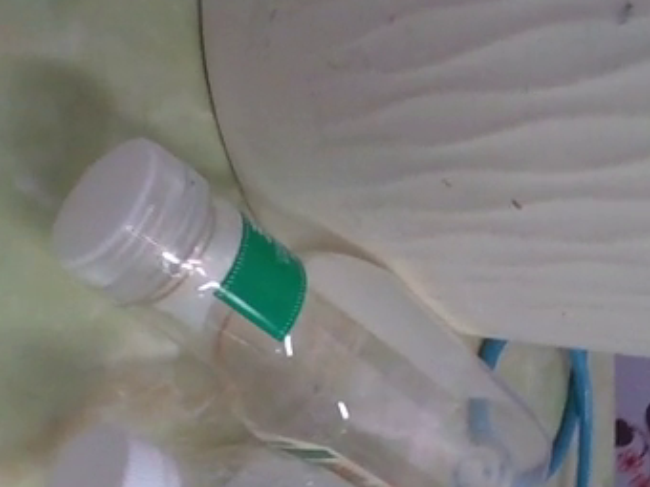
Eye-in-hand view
Please report the distance between the lens and the surface at column 421, row 394. Round it.
Around 0.25 meters
What's the depth to the surface at column 4, row 419? Round it.
Around 0.19 meters
Give an estimate of the distance between the surface at column 421, row 394 and the surface at column 4, row 419. Round it.
Around 0.13 meters
Now find how far the surface at column 622, row 348 is from the surface at column 505, row 21. Round it.
Around 0.11 meters
